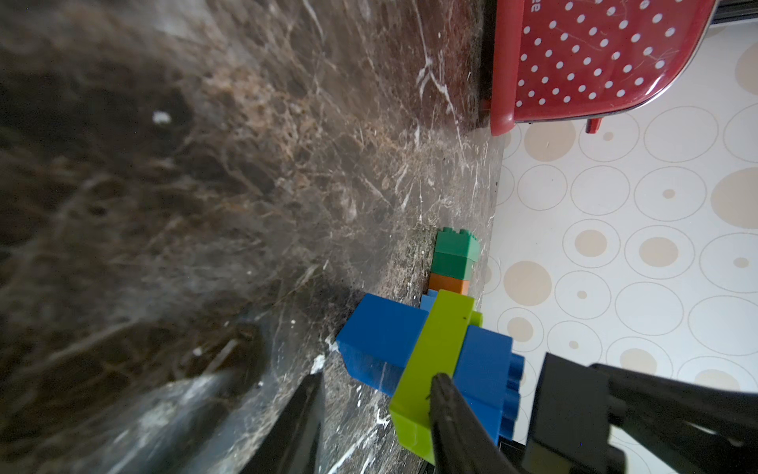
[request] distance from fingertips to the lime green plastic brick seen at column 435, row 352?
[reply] 3.4 cm
